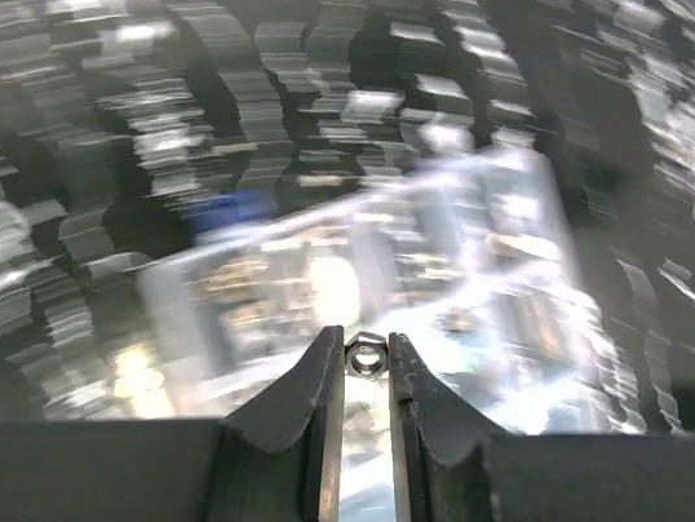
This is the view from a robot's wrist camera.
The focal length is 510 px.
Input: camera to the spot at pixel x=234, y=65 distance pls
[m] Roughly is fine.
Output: I'd estimate 0.28 meters.
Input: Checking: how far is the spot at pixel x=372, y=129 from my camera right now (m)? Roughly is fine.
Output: Depth: 0.29 meters.
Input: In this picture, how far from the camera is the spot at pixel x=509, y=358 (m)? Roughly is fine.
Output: Approximately 0.30 meters.
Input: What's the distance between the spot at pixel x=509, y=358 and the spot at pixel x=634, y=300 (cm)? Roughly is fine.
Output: Looks like 10 centimeters.
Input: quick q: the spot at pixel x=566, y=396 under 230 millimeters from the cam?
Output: No.
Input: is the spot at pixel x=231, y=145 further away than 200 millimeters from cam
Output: Yes.
